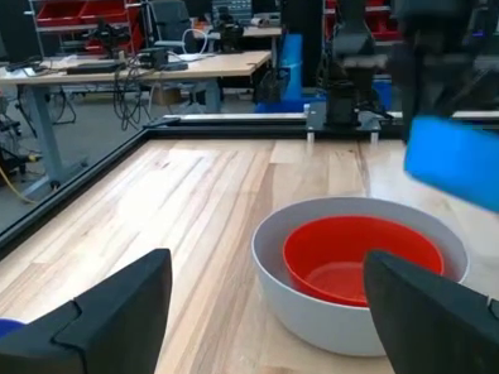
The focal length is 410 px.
Question: If arms enter from the left and right edges of the photo and the nearer arm always does the grasp, should the right arm take the grey bowl at (332, 326)? Answer in JSON.
Answer: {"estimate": "yes"}

Question: Which half, bottom or top, does the light blue bowl at (466, 162) occupy after the frame is given a three-quarter turn clockwise? Answer in JSON.
Answer: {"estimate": "top"}

Question: Compared with the right side of the image, does the left side show less or more of the red bowl at (329, 245)? Answer in JSON.
Answer: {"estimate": "less"}

